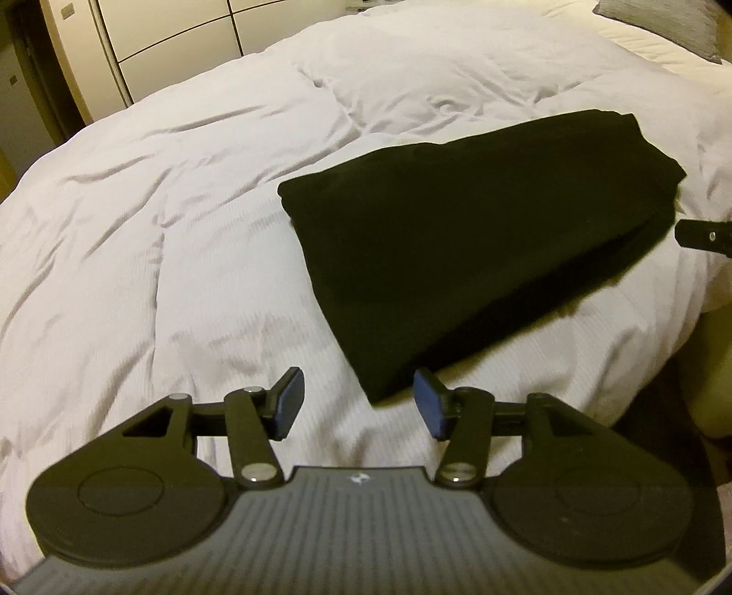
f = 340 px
**Find the distance between the spot at (258, 427) and the camera. In centimetres, please. Roughly is fine.**
8 cm

**the spot at (230, 325) vs the spot at (363, 134), which is further away**
the spot at (363, 134)

**Give me the range from the camera to the spot at (653, 224). In centimetres, please. Roughly is fine.**
23 cm

**Can you tell how far the spot at (144, 75) is from the camera in centimetres? Roughly is fine.**
130 cm

**How far apart are the spot at (258, 427) and the spot at (416, 163) in real space, point to point in centimetres? Roughly is fine.**
31 cm

